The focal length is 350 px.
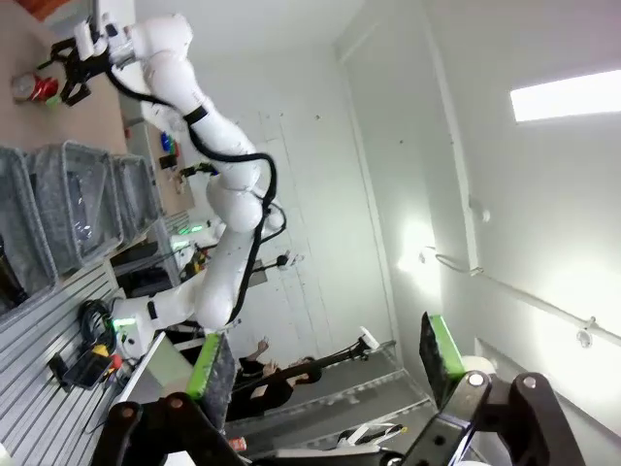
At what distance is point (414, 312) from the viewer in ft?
12.35

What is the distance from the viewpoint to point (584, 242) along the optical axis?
1.34 meters

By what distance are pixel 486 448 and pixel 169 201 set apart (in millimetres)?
3238

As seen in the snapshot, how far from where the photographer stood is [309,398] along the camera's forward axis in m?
4.07

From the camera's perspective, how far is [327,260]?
4314mm

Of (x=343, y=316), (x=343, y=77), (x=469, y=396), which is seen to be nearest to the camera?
(x=469, y=396)

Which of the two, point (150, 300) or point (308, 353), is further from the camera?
point (308, 353)

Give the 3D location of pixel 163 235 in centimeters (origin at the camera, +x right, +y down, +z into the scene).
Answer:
(-96.7, -2.4, 213.1)

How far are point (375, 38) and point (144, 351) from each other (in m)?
3.04

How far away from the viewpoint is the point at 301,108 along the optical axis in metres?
3.91

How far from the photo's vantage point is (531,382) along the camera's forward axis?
83mm

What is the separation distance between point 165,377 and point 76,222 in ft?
2.28

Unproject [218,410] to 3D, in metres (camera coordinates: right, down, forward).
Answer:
(-0.032, 0.059, 0.107)

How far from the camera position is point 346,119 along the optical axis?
13.083 feet

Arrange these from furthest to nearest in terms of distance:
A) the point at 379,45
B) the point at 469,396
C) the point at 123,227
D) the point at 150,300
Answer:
the point at 379,45 → the point at 150,300 → the point at 123,227 → the point at 469,396

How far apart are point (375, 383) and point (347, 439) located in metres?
2.84

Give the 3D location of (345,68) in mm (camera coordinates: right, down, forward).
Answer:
(388, -1969, 3693)

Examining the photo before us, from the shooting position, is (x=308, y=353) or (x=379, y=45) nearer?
(x=379, y=45)

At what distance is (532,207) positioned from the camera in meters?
1.68

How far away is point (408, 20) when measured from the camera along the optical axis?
86.99 inches

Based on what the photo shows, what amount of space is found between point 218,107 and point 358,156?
176.4 cm

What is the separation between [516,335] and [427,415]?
1.70 m
